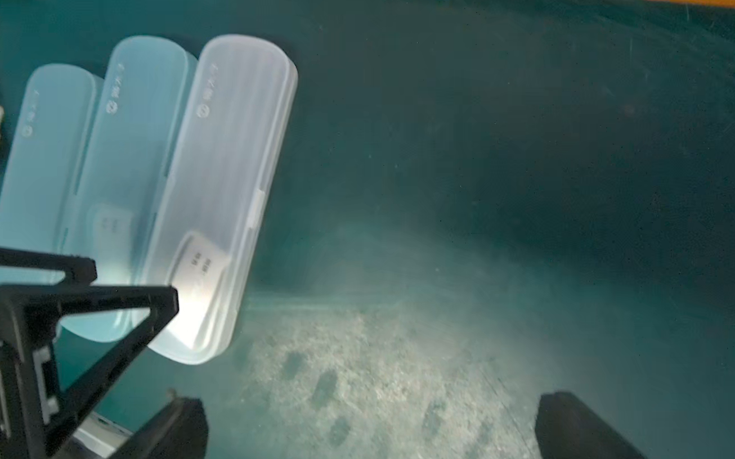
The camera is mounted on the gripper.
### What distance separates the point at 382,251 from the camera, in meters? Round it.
0.25 m

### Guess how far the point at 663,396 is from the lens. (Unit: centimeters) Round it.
21 cm

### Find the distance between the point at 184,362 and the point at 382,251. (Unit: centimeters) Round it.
16 cm

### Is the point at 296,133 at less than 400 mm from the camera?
Yes

